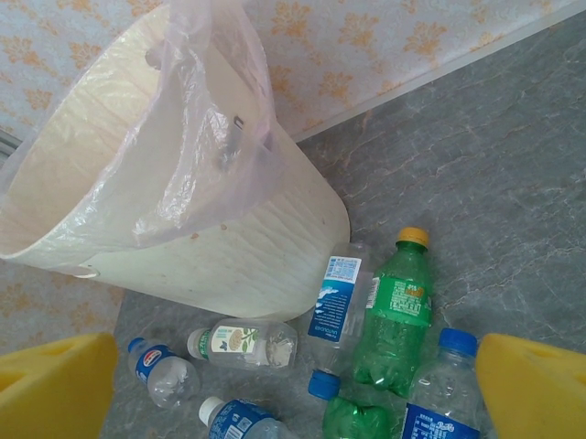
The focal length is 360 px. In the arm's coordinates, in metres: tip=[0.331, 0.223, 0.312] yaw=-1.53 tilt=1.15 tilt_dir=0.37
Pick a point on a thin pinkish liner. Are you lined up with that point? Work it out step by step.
Thin pinkish liner: at (197, 119)
Spot straight below the gripper: (507, 420)
Error right in the image: about -0.090 m
Error up in the image: about 0.161 m
Image right, in the arm's axes = (cos(yaw), sin(yaw)) = (cos(-1.53), sin(-1.53)) = (0.041, -0.999)
Image up, in the arm's axes = (-sin(yaw), cos(yaw)) = (0.999, 0.041)
Move = error right * image right + error up * image up = -0.090 * (0.041, -0.999) + 0.161 * (0.999, 0.041) = (0.157, 0.097) m
Goal = tip + move = (0.331, 0.223) + (0.157, 0.097) = (0.488, 0.320) m
Length of the move = sqrt(0.157^2 + 0.097^2) = 0.185 m
Lined up (within 0.02 m)? 0.185 >= 0.02, so no
